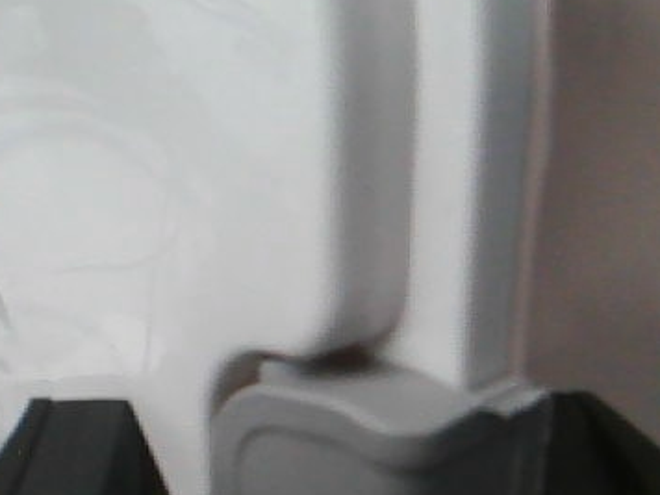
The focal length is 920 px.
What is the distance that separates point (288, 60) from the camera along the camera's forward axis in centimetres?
7.9

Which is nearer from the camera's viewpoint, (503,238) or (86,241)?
(503,238)

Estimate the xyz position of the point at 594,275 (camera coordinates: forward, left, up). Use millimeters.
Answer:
(93, -27, -3)

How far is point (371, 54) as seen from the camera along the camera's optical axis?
7.7 cm

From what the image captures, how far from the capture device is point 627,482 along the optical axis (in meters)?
0.089

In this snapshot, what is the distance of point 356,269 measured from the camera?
0.274ft

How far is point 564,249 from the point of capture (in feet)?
0.291

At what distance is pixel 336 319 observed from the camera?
0.280ft

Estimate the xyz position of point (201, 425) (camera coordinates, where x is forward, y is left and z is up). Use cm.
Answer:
(10.4, 1.4, -2.0)

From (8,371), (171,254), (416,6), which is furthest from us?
(8,371)

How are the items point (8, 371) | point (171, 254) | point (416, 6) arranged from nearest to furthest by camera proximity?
point (416, 6) < point (171, 254) < point (8, 371)

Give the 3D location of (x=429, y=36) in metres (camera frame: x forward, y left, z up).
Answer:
(0.077, -0.008, 0.018)

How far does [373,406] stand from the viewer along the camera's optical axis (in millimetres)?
81

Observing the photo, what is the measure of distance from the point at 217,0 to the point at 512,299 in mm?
39

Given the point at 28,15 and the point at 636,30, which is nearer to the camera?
the point at 636,30

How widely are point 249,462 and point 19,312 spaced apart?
0.054 m

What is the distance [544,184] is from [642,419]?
4.5 centimetres

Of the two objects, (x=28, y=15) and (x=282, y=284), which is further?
(x=28, y=15)

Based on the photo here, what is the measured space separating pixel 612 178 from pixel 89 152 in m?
0.060

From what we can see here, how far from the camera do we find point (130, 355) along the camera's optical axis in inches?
4.47

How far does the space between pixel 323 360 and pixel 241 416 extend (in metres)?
0.010

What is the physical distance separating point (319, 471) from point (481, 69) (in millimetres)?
39

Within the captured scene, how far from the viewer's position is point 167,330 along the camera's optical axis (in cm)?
10.6
